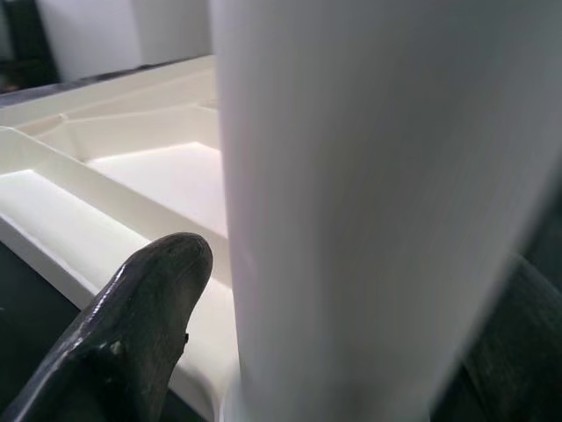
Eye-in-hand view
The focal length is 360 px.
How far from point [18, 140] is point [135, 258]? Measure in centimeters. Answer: 20.6
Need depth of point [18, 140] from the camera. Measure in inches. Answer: 8.6
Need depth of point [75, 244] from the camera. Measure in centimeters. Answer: 15.4
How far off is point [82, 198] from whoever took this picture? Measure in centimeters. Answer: 18.9
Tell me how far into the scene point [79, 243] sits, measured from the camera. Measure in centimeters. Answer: 15.5
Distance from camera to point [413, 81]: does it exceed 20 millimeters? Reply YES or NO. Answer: YES
